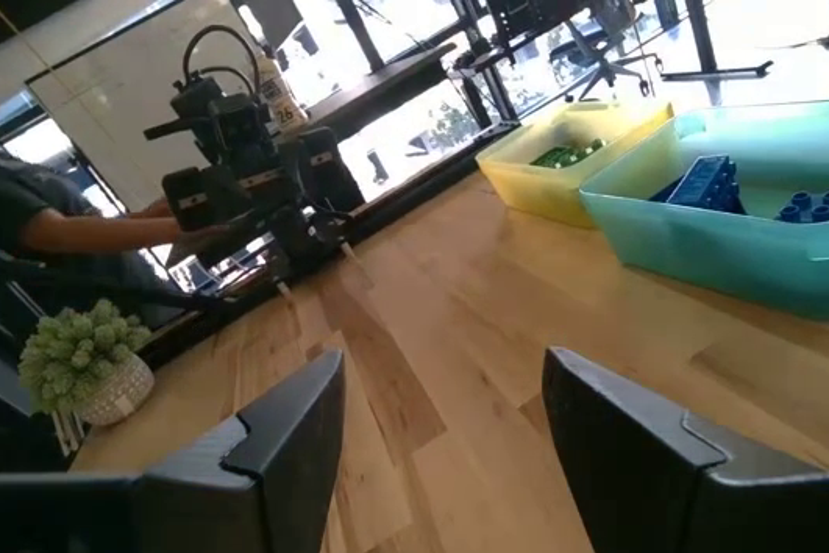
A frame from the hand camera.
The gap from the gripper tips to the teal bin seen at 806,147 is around 36.6 cm.
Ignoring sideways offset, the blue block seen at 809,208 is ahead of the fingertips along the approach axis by 20.0 cm.
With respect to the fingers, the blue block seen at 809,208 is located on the right.
